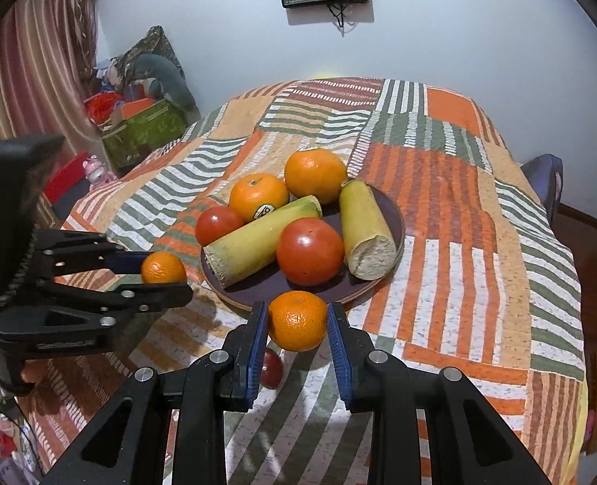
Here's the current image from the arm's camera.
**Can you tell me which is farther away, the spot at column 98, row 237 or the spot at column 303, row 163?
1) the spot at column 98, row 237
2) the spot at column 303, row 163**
2)

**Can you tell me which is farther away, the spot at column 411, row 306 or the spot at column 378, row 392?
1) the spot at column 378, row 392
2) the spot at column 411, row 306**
2)

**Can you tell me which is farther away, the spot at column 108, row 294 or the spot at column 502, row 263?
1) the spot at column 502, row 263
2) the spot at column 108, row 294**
1)

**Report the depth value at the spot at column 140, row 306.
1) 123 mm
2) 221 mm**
1)

